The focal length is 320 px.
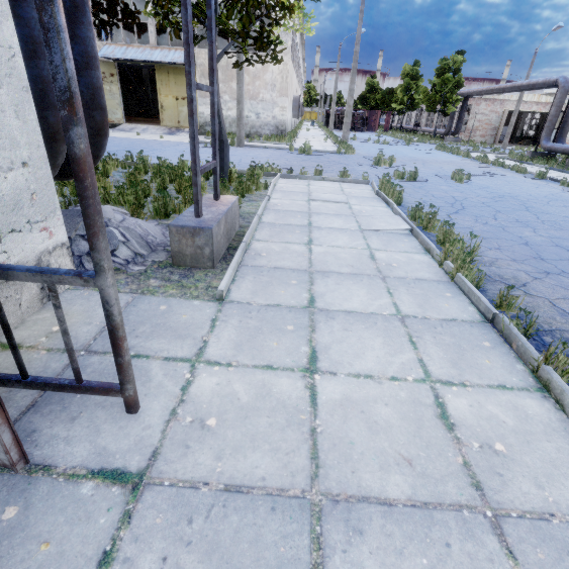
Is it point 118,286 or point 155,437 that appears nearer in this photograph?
point 155,437

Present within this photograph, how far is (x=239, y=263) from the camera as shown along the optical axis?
14.7 feet

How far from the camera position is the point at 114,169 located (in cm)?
997

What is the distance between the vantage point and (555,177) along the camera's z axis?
1527 centimetres

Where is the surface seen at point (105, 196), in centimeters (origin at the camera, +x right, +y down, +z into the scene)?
(-372, -184, 673)

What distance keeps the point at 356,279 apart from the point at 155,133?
23.0m

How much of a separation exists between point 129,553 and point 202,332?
69.5 inches

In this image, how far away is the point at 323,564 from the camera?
5.39 feet

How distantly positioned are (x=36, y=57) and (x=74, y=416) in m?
3.87

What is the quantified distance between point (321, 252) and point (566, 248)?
488 cm

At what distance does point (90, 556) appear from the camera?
1626 mm

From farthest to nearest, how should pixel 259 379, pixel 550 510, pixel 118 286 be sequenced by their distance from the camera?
pixel 118 286 → pixel 259 379 → pixel 550 510

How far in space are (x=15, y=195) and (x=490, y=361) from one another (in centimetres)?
464

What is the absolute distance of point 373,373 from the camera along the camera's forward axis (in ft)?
9.25

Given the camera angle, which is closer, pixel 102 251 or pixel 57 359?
pixel 102 251

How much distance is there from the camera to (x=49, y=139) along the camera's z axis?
12.8 ft

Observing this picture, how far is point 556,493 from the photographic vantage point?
200cm

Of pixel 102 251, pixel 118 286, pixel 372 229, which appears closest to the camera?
pixel 102 251

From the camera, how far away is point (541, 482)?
6.73ft

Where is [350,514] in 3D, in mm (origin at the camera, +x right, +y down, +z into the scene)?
(365, 1272, 1840)

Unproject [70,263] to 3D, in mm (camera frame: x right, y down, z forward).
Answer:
(-2462, -253, 3756)

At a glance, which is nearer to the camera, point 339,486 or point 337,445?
point 339,486

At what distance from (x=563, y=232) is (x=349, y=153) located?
1322 centimetres
